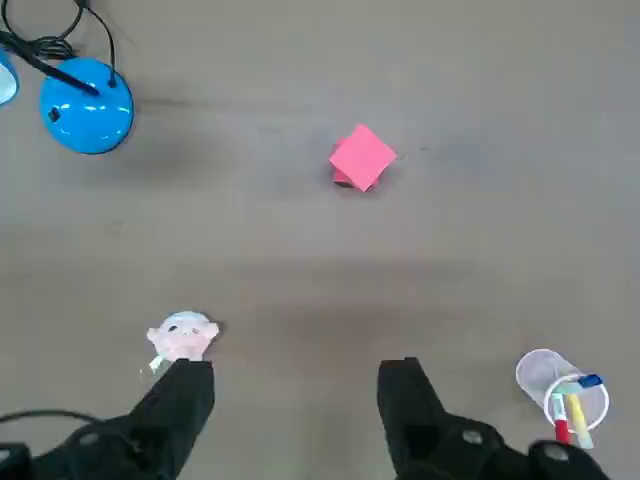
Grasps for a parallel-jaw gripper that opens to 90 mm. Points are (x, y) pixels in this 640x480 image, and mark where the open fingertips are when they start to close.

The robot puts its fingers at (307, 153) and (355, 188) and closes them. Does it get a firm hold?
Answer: No

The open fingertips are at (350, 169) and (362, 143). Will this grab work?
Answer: No

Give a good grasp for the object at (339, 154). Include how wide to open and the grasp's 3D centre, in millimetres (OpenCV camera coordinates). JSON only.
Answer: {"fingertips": [[337, 138], [383, 180]], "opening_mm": 81, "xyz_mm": [49, -111, 505]}

